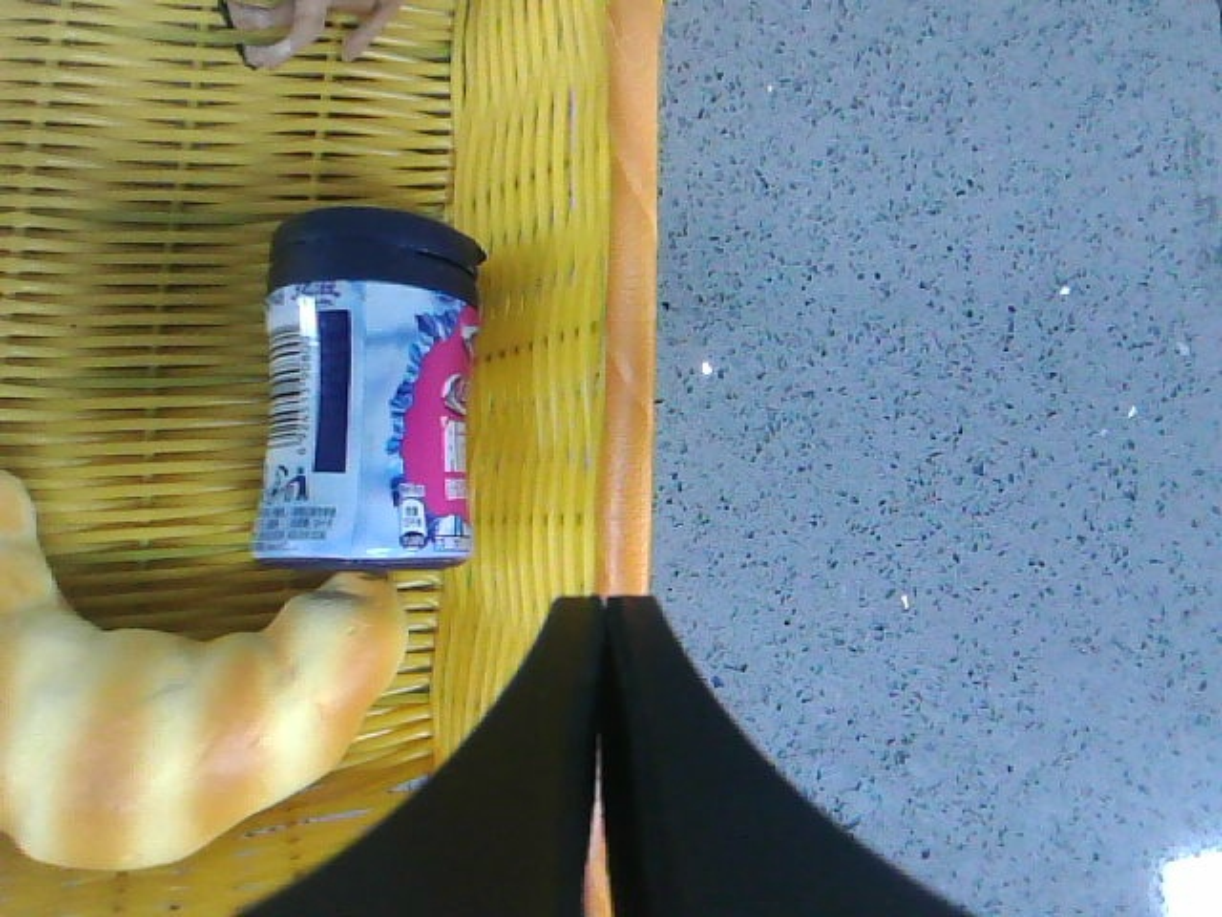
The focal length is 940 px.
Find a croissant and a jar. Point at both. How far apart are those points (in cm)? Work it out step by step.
Croissant: at (174, 717), depth ≈ 19.6 cm
Jar: at (367, 409), depth ≈ 20.4 cm
Gap in the image plane ≈ 7.4 cm
Depth gap = 20.4 − 19.6 = 0.8 cm
Straight-line distance = √(gap in the image plane² + depth gap²) = √(7.4² + 0.8²) = 7.4 cm
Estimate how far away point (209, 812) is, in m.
0.198
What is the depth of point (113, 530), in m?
0.231
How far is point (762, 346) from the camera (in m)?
0.283
